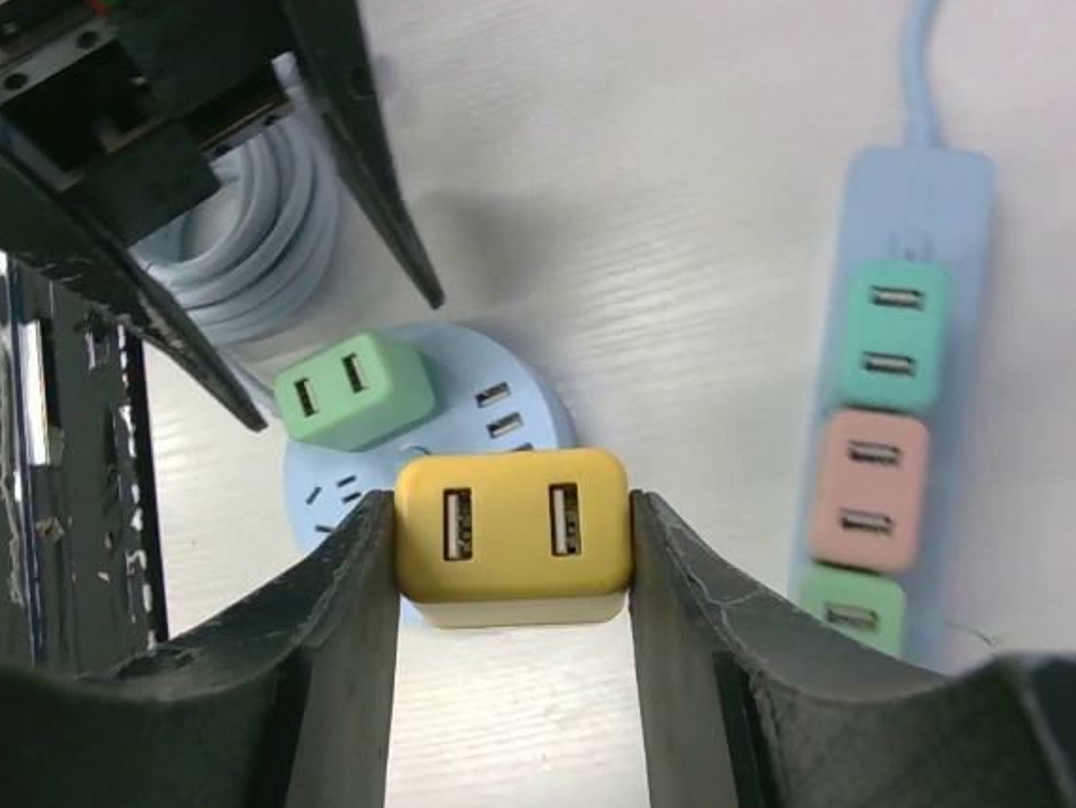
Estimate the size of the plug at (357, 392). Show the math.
True span ~ 4.9 cm
Endpoints: (286, 424), (424, 363)
Span in the image = sqrt((424 - 286)**2 + (424 - 363)**2) = 151 px
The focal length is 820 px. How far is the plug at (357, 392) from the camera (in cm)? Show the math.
Distance from the camera = focal length * true span / span in the image = 820 * 4.9 / 151 = 26.6 cm
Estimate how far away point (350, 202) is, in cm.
34.9
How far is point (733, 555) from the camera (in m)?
0.285
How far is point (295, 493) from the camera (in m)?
0.303
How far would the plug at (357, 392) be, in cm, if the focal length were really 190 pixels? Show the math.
Distance from the camera = focal length * true span / span in the image = 190 * 4.9 / 151 = 6.2 cm
